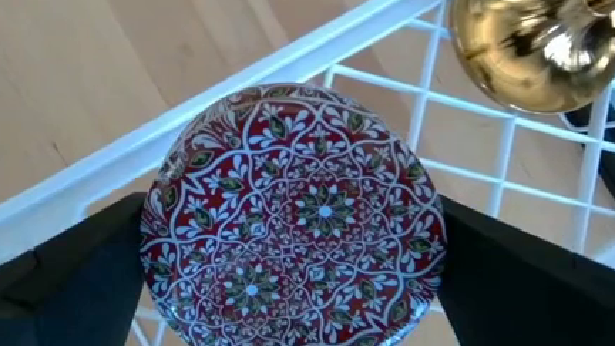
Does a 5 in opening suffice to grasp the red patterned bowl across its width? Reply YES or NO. YES
